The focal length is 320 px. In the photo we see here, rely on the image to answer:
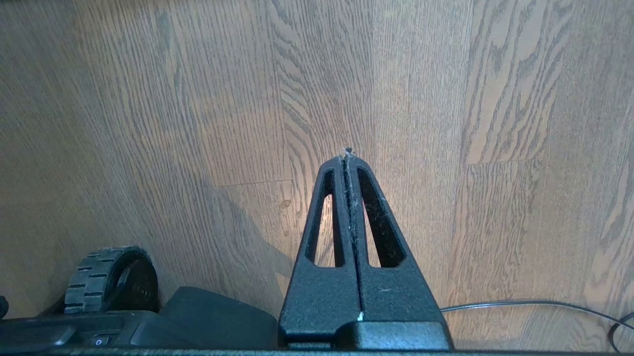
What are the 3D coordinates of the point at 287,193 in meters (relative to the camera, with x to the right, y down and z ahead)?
(-0.046, 0.017, 0.482)

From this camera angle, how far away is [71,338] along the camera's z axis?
0.329 meters

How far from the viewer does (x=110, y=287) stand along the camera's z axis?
0.426m

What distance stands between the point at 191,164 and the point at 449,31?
0.389 m

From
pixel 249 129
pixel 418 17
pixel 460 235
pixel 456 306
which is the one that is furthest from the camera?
pixel 456 306

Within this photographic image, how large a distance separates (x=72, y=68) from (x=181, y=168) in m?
0.183

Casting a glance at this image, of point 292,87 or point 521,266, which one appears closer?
point 292,87

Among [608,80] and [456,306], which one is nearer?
[608,80]

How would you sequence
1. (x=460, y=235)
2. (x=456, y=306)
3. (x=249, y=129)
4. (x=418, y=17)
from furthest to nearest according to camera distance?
(x=456, y=306), (x=460, y=235), (x=249, y=129), (x=418, y=17)

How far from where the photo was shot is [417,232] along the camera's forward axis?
502 mm

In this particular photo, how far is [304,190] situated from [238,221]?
4.65 inches

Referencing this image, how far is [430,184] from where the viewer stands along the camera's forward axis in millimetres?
471

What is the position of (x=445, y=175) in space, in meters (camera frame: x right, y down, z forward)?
(0.185, -0.009, 0.465)

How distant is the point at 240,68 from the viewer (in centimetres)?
41.2

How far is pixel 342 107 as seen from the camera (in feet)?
1.409

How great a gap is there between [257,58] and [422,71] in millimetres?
213

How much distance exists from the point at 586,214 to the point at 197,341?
1.940ft

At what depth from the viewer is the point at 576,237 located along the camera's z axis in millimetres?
511

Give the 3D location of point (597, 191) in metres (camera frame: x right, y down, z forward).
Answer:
(0.424, 0.013, 0.480)

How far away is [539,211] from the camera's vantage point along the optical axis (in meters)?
0.490

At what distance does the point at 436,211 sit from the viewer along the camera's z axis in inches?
19.19

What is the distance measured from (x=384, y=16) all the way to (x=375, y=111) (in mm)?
115

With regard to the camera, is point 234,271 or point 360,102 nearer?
point 360,102
